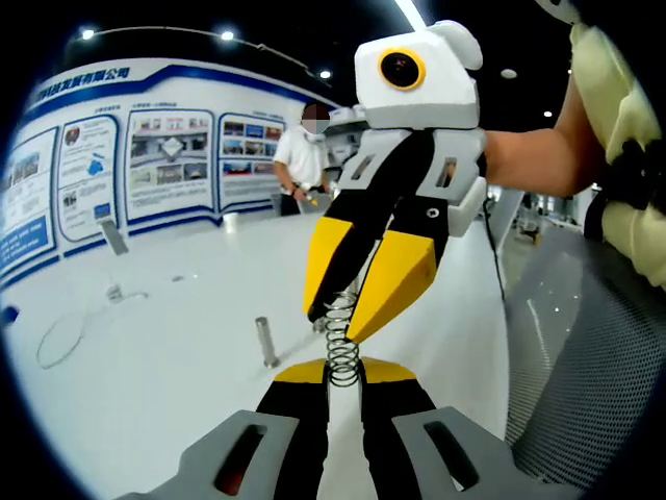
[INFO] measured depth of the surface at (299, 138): 1465 millimetres.
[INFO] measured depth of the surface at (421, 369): 195 millimetres.
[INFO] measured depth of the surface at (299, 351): 228 millimetres.
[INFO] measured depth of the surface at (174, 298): 321 millimetres.
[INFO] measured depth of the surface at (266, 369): 198 millimetres.
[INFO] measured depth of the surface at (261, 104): 2119 millimetres.
